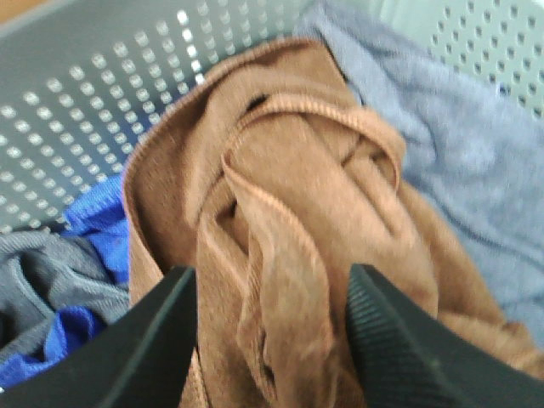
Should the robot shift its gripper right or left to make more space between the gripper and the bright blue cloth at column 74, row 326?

right

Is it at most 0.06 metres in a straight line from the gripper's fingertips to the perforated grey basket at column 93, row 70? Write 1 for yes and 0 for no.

0

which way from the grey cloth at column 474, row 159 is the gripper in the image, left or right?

left

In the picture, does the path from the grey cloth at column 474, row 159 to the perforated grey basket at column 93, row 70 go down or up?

up

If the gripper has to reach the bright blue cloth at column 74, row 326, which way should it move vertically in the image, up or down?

down

